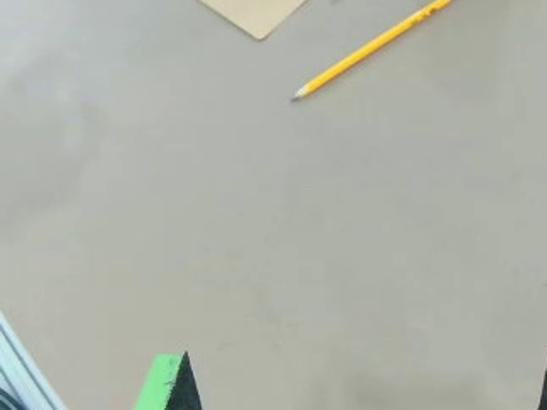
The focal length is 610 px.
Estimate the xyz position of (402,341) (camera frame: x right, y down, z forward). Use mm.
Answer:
(88, 95, 414)

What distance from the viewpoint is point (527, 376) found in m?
0.384

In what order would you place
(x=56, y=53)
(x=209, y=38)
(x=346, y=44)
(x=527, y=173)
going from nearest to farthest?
(x=527, y=173) < (x=346, y=44) < (x=209, y=38) < (x=56, y=53)

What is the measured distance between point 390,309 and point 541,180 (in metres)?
0.150

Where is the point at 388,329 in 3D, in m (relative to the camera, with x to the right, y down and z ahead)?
(0.079, 0.087, 0.420)

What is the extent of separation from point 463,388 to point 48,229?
0.363 meters

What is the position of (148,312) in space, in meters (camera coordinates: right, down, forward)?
(-0.098, 0.082, 0.467)

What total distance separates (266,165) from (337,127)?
0.064 meters

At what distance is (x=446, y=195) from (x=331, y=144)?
0.100m

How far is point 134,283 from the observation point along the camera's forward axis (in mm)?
478

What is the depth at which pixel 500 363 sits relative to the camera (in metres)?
0.392

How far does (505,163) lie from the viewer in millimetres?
443

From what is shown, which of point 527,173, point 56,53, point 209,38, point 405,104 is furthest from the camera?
point 56,53

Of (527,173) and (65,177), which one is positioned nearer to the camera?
(527,173)

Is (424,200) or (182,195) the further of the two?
(182,195)

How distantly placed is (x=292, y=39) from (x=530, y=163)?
23.2cm

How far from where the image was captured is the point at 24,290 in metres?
0.501

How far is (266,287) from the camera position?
45.2 centimetres

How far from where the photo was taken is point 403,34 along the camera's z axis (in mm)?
506

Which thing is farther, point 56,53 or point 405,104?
point 56,53

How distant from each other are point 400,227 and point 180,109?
218mm

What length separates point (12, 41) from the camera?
620 millimetres

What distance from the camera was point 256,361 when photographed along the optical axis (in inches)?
17.06
